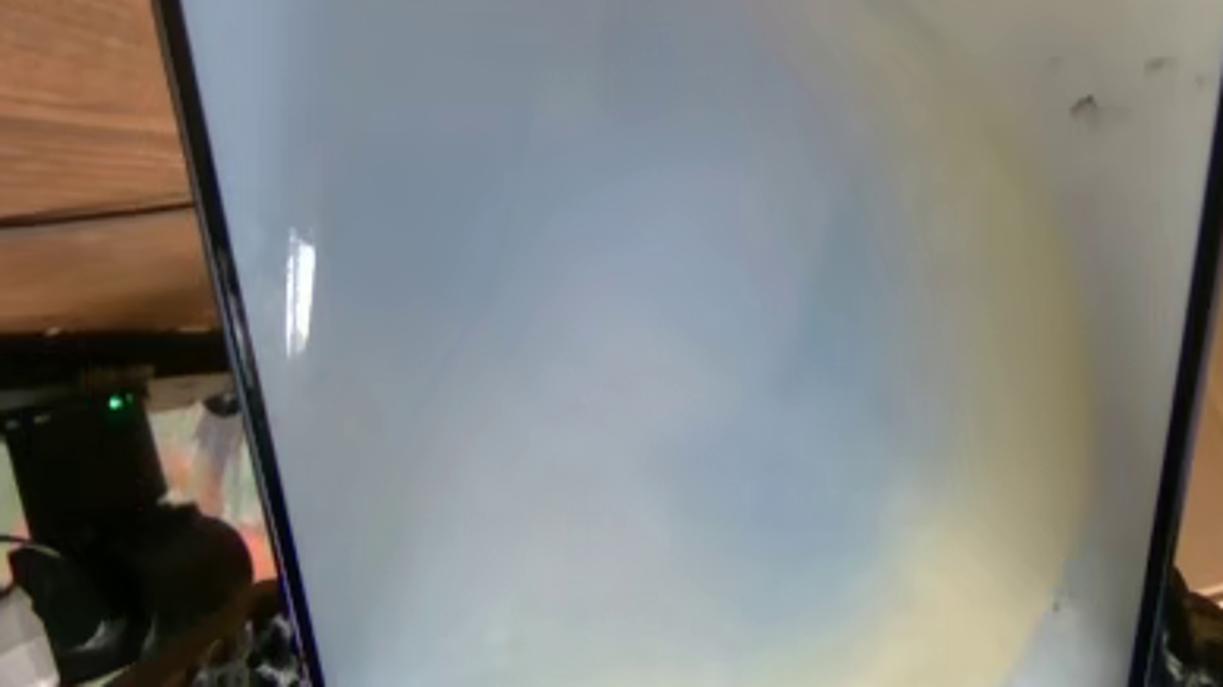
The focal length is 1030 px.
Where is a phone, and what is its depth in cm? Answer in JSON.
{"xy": [710, 14], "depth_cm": 6.9}
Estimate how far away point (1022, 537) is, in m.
0.082
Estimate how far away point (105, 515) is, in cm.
47.9
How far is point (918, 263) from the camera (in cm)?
7.5
